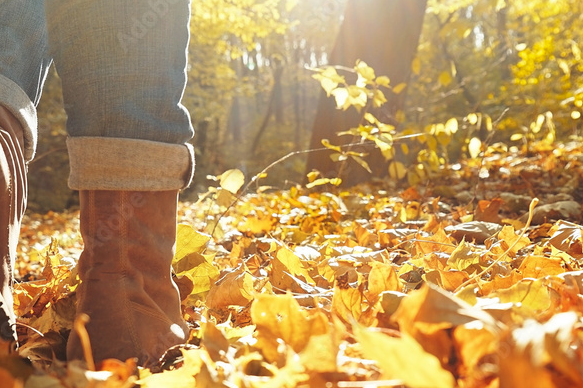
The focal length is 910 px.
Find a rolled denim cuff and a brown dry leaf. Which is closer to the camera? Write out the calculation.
Rolled denim cuff: pixel (129, 164), depth ~ 89.8 cm
Brown dry leaf: pixel (543, 364), depth ~ 59.3 cm
Compare the depths: 59.3 < 89.8
Closer: brown dry leaf
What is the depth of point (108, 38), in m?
0.911
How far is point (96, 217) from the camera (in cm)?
90.8
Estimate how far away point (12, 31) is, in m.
1.032
